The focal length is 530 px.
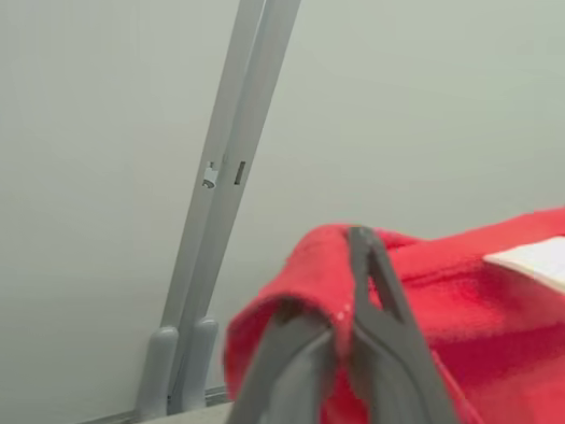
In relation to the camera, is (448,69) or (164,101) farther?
(448,69)

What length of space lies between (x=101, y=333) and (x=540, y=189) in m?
0.894

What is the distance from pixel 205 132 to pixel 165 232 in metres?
0.139

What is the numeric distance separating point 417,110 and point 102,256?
48.9 cm

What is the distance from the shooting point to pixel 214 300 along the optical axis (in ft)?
2.567

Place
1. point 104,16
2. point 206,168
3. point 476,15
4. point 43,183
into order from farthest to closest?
point 476,15, point 206,168, point 43,183, point 104,16

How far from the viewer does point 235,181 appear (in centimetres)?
69.3

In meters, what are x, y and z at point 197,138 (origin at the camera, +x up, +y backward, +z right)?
(0.087, -0.629, -0.098)

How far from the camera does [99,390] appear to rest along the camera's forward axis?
2.461ft

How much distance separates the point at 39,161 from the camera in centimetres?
55.3

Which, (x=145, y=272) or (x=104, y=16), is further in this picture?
(x=145, y=272)

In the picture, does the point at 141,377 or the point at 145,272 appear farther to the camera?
the point at 141,377

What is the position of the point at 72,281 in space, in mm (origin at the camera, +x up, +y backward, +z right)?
(-83, -643, -248)

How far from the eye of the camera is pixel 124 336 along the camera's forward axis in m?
0.725

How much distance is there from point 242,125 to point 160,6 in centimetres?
17.2

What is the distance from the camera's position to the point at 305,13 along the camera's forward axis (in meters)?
0.621

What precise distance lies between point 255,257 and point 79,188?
277mm

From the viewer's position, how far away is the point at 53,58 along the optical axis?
1.676 feet

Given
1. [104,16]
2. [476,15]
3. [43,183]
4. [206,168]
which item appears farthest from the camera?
[476,15]

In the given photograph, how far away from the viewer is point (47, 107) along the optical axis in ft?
1.741

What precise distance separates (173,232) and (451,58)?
0.473 m

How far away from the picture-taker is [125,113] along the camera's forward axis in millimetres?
572

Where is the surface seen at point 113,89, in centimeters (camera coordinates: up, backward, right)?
(12.5, -55.3, -17.1)
